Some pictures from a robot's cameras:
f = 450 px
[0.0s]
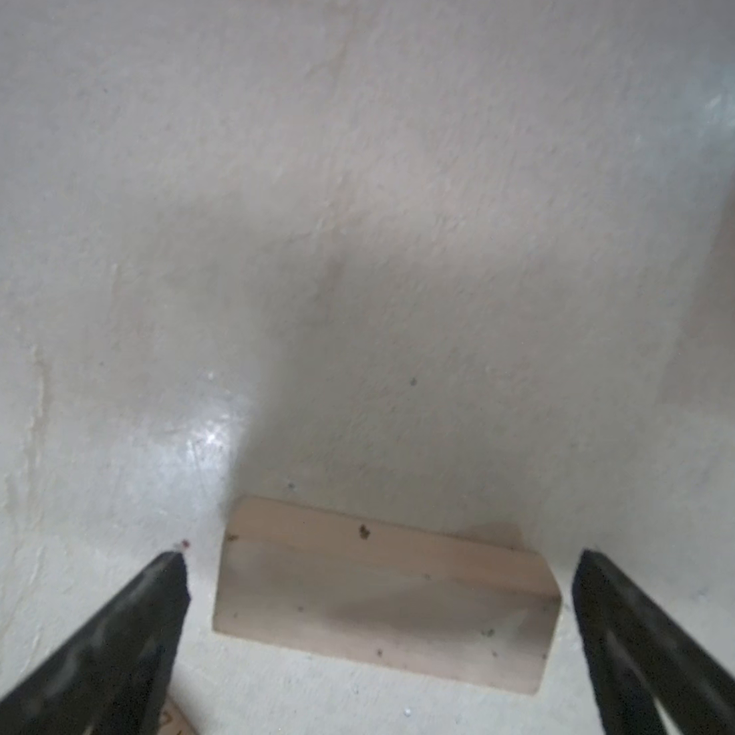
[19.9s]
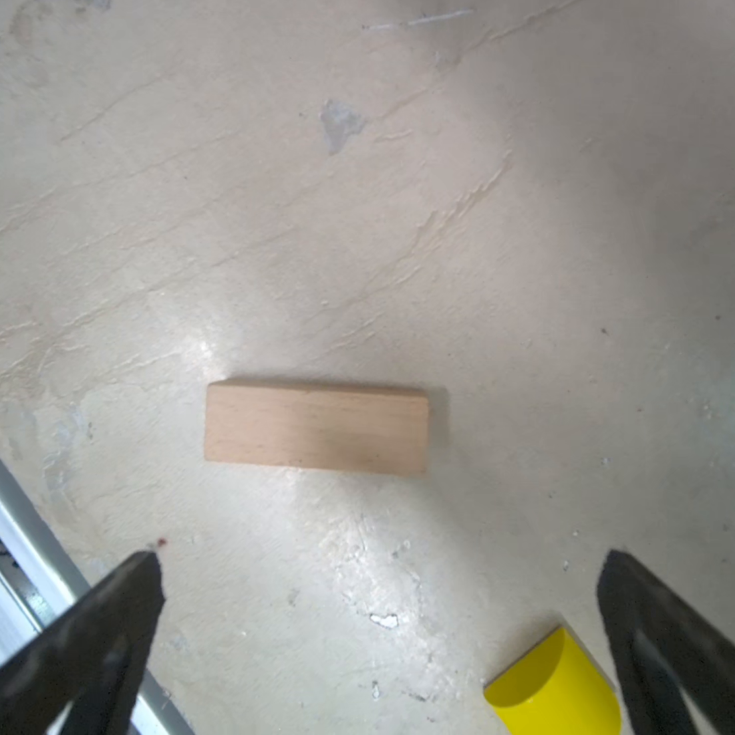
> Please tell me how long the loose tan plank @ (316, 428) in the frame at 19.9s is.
75 mm.
